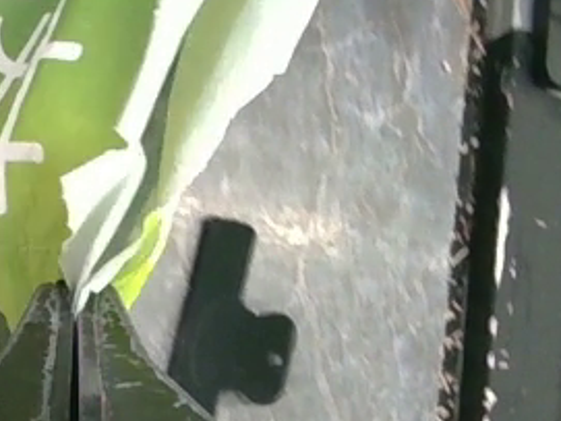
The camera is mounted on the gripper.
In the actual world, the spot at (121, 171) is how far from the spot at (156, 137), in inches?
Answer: 0.3 inches
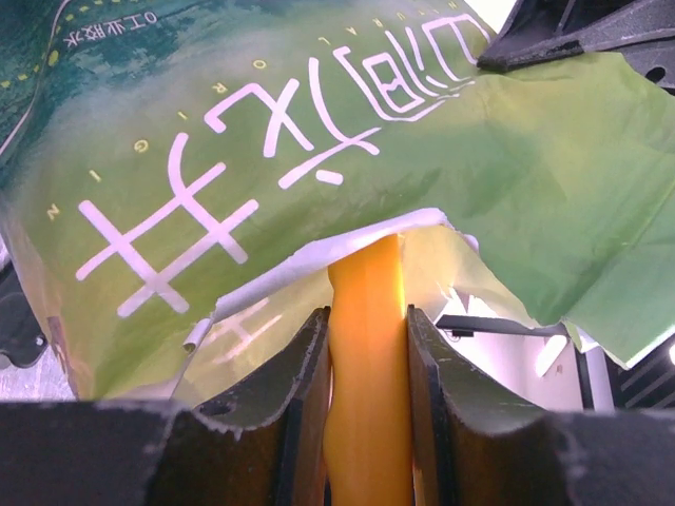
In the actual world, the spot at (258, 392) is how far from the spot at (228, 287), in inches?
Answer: 2.2 inches
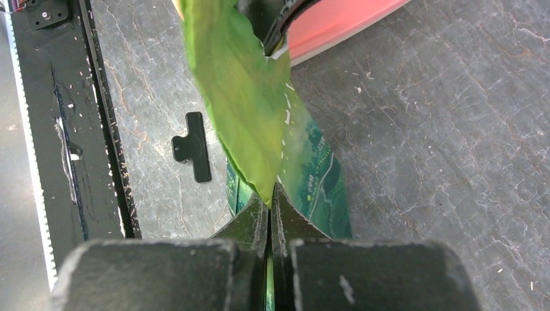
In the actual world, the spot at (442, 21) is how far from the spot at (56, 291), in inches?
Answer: 18.7 inches
